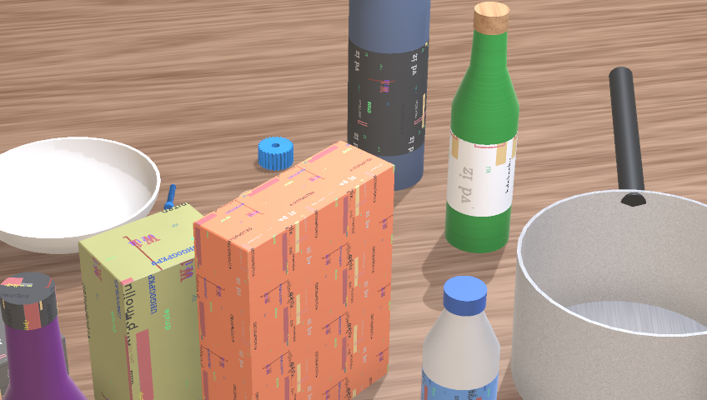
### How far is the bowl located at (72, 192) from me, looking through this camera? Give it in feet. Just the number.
4.7

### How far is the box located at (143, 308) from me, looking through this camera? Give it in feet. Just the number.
3.5

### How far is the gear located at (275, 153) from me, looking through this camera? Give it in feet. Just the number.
4.8

